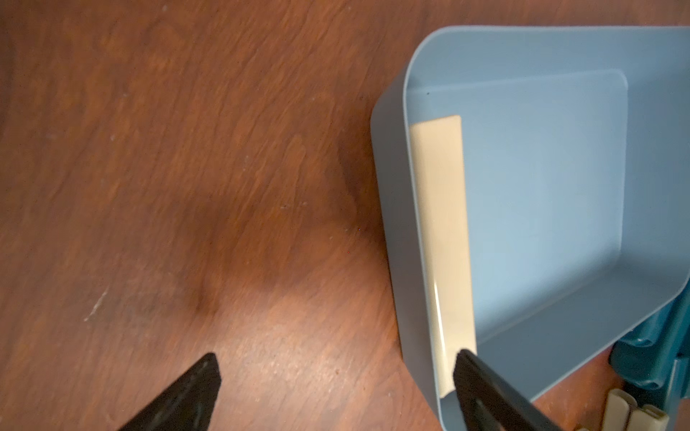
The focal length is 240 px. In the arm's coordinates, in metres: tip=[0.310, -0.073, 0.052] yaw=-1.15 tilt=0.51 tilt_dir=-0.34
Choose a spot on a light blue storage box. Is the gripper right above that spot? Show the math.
Light blue storage box: pixel (571, 102)
Where the gripper would land: (314, 309)
Gap right in the image ≈ 0.203 m
Gap up in the image ≈ 0.123 m
Image right, in the arm's axes = (cos(yaw), sin(yaw)) = (cos(-1.15), sin(-1.15)) = (0.408, -0.913)
Image up, in the arm's axes = (-sin(yaw), cos(yaw)) = (0.913, 0.408)
Move = gap right × image right + gap up × image up = 0.203 × (0.408, -0.913) + 0.123 × (0.913, 0.408) = (0.195, -0.135) m
Target = tip + move = (0.310, -0.073) + (0.195, -0.135) = (0.505, -0.208) m
Distance to move = √(0.195² + (-0.135)²) = 0.237 m
Lined up (within 0.02 m)? 0.237 ≥ 0.02, so no
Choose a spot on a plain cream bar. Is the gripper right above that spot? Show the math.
Plain cream bar: pixel (437, 135)
Where the gripper would land: (314, 309)
Gap right in the image ≈ 0.043 m
Gap up in the image ≈ 0.082 m
Image right, in the arm's axes = (cos(yaw), sin(yaw)) = (cos(-1.15), sin(-1.15)) = (0.408, -0.913)
Image up, in the arm's axes = (-sin(yaw), cos(yaw)) = (0.913, 0.408)
Move = gap right × image right + gap up × image up = 0.043 × (0.408, -0.913) + 0.082 × (0.913, 0.408) = (0.092, -0.006) m
Target = tip + move = (0.310, -0.073) + (0.092, -0.006) = (0.402, -0.079) m
Distance to move = √(0.092² + (-0.006)²) = 0.092 m
Lined up (within 0.02 m)? 0.092 ≥ 0.02, so no
